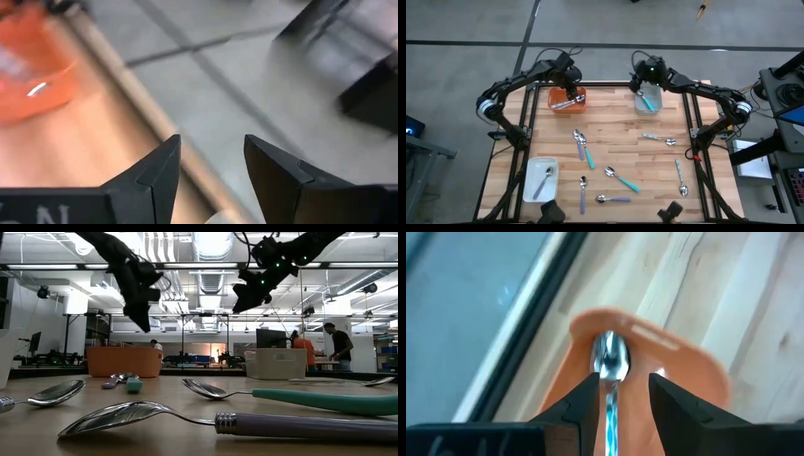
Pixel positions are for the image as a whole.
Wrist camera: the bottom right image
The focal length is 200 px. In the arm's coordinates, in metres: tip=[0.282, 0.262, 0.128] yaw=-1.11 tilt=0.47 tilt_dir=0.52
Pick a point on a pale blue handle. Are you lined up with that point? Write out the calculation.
Pale blue handle: pixel (612, 424)
Where the gripper would land: (619, 376)
Offset right in the image ≈ -0.008 m
Offset up in the image ≈ -0.053 m
Image right, in the arm's axes = (cos(yaw), sin(yaw)) = (cos(-1.11), sin(-1.11)) = (0.445, -0.896)
Image up, in the arm's axes = (-sin(yaw), cos(yaw)) = (0.896, 0.445)
Move = offset right × image right + offset up × image up = -0.008 × (0.445, -0.896) + (-0.053) × (0.896, 0.445) = (-0.051, -0.016) m
Target = tip + move = (0.282, 0.262) + (-0.051, -0.016) = (0.231, 0.246) m
Distance to move = √((-0.051)² + (-0.016)²) = 0.053 m
Lined up (within 0.02 m)? 0.053 ≥ 0.02, so no
